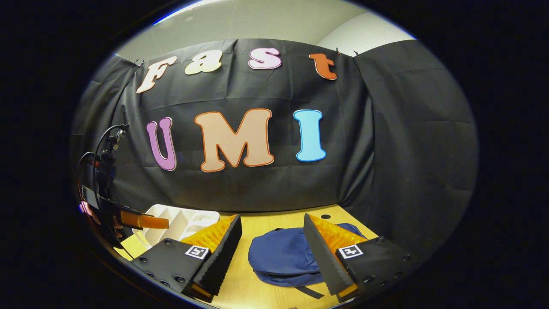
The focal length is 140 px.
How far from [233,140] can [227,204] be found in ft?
1.384

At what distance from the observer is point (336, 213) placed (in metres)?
0.704

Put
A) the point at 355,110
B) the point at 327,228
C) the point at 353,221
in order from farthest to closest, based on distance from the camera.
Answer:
1. the point at 355,110
2. the point at 353,221
3. the point at 327,228

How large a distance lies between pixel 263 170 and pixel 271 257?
0.482 m

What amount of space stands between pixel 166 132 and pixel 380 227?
155.3 centimetres

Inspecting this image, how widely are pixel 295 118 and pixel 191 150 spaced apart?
1.903ft

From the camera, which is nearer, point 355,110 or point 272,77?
point 272,77

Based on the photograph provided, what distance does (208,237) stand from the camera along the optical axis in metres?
0.089

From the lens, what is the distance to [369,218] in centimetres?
80.5

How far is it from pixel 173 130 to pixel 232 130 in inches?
13.18

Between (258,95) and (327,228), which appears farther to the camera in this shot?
(258,95)

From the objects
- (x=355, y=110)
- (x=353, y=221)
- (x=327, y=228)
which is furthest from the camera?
(x=355, y=110)

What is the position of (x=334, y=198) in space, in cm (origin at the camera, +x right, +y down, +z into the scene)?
(38.2, 29.3, 79.0)

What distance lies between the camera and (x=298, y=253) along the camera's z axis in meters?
0.330

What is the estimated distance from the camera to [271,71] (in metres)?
0.616

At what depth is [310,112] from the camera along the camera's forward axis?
0.694 metres

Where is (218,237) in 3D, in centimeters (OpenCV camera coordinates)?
(-4.8, 7.7, 9.2)

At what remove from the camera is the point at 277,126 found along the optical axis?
0.679m

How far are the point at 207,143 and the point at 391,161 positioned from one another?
108.6cm

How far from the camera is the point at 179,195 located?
0.662 m

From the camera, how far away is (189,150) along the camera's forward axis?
0.612 m

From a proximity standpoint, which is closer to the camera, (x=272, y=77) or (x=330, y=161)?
(x=272, y=77)

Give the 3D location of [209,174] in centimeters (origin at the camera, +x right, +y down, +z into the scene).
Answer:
(-34.6, 9.7, 66.7)
